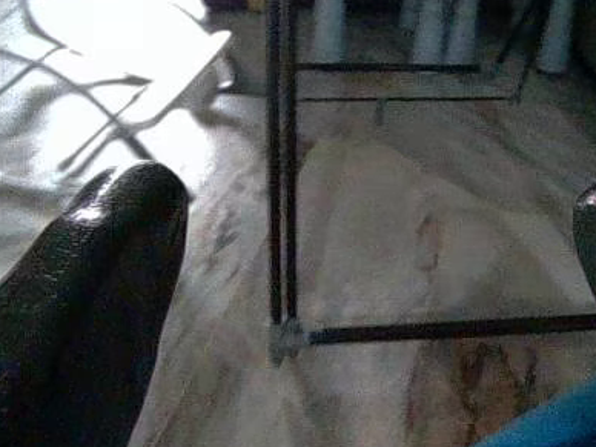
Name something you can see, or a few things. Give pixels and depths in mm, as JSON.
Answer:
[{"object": "dark drying rack", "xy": [284, 111], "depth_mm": 761}]

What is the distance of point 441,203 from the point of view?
112.5 centimetres

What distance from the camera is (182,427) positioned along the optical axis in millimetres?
816

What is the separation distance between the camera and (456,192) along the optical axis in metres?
1.147

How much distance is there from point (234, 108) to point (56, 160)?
363mm

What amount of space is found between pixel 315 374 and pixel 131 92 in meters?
0.771

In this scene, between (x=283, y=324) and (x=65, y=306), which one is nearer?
(x=65, y=306)

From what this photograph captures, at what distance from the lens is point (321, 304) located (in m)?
0.955

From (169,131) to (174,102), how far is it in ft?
0.770

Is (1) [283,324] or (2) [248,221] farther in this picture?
(2) [248,221]

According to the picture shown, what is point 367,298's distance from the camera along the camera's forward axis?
966mm

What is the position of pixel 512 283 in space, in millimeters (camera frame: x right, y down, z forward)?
(346, 96, 992)

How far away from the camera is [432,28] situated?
1.378 metres

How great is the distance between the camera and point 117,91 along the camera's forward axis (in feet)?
4.401

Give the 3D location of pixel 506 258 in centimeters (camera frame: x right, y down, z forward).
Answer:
(35.0, 5.9, 102.9)

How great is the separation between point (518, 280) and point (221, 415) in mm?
508

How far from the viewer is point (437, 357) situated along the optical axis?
89.6 cm

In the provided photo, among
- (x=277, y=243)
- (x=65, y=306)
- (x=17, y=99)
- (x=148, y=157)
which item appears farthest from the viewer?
(x=17, y=99)
